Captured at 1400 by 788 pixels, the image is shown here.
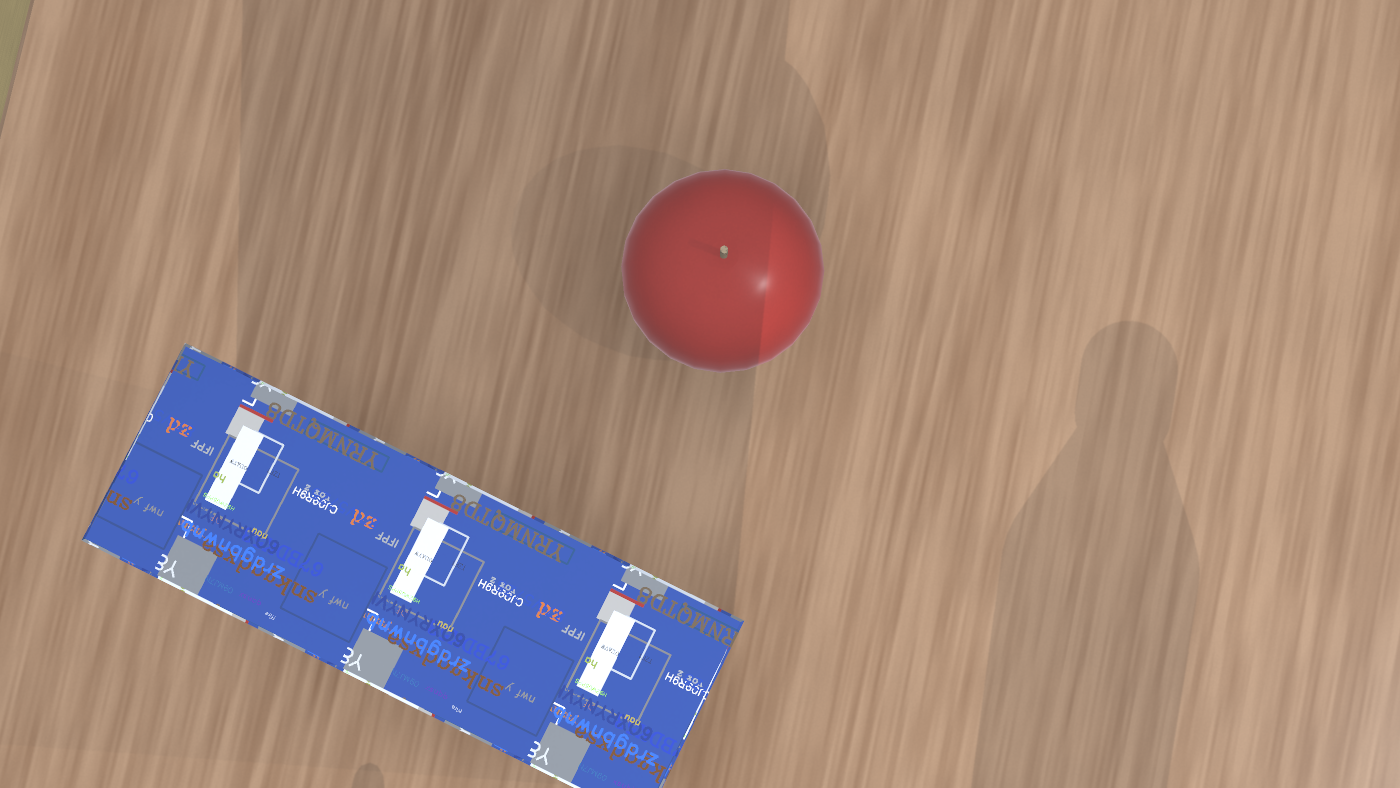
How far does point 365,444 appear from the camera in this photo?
2.176 ft

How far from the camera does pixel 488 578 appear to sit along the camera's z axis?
65.9cm

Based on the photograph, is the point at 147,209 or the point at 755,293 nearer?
the point at 755,293

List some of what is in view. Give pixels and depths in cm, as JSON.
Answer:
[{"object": "box", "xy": [412, 579], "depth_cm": 65.9}]

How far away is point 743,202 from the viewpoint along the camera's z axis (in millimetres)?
835

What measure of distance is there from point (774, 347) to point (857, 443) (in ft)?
0.192

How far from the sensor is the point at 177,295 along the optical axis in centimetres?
89.0

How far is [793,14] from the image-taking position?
2.960ft

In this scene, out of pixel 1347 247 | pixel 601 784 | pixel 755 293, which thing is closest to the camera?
pixel 601 784

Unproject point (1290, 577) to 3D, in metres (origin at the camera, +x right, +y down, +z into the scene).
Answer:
(0.204, 0.063, 0.879)

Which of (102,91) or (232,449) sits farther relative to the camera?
(102,91)

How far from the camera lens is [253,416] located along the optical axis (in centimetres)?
66.4

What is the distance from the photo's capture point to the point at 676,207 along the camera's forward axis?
2.746 ft

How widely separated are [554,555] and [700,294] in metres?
0.188

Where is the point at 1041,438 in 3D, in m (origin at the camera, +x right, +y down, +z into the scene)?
(0.119, 0.015, 0.885)

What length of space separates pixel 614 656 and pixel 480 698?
36 mm

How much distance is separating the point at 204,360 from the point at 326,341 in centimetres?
22.2

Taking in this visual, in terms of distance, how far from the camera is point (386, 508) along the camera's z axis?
0.661m
